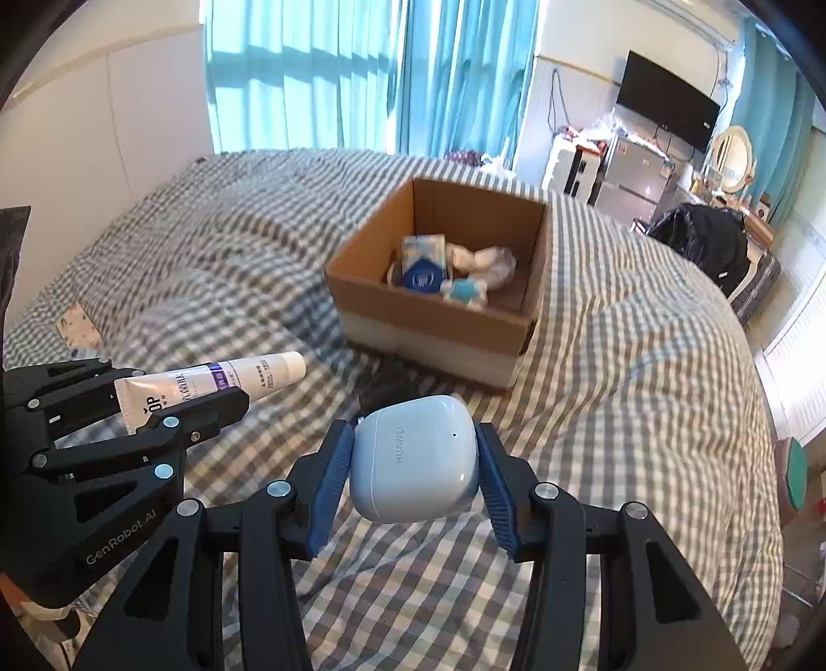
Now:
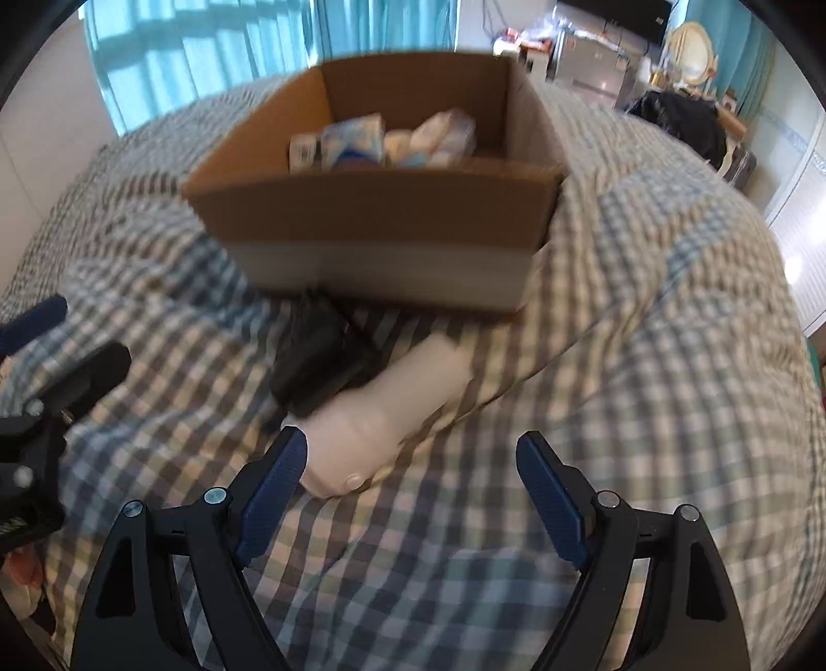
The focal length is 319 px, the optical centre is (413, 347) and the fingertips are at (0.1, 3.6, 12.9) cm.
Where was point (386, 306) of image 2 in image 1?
[428, 371]
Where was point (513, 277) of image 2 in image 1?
[505, 370]
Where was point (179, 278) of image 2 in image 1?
[292, 316]
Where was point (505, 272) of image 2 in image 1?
[501, 366]
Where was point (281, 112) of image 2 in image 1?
[382, 222]
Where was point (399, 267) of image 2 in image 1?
[442, 352]
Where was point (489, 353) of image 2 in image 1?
[485, 411]
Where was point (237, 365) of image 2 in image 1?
[328, 388]
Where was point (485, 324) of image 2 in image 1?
[486, 393]
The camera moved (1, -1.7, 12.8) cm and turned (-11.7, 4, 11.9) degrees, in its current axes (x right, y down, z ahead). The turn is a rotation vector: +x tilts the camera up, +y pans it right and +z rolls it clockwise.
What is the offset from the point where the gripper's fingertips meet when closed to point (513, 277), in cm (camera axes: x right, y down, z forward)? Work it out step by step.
In image 1: (505, 370)
Lens distortion: small
Without the rotation = (505, 370) rotated by (11.7, -4, -11.9) degrees = (478, 288)
Shift in x = 478 − 513 = -35 px
Pixels from centre = 478 − 413 = 65 px
Depth = (focal length × move right − pixels from centre × move ahead) / shift = (319 × 1 − 65 × 12.8) / (-35) = (319 − 832) / (-35) = -513 / (-35) = 14.7 cm
Right of the camera ≈ 4.9 cm
Down from the camera ≈ -3.4 cm
Offset = (right, down, depth) − fingertips = (4.9, -3.4, 14.7) − (0.1, 3.6, 12.9) = (4.8, -7.0, 1.8) cm
Between the fingers? no
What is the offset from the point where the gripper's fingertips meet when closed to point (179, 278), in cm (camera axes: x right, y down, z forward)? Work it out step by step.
In image 1: (292, 316)
Lens distortion: too large to triangulate
Estimated depth ≈ 19.7 cm
Right of the camera ≈ -18.4 cm
Down from the camera ≈ -5.4 cm
Offset = (right, down, depth) − fingertips = (-18.4, -5.4, 19.7) − (0.1, 3.6, 12.9) = (-18.5, -9.0, 6.8) cm
Between the fingers? no
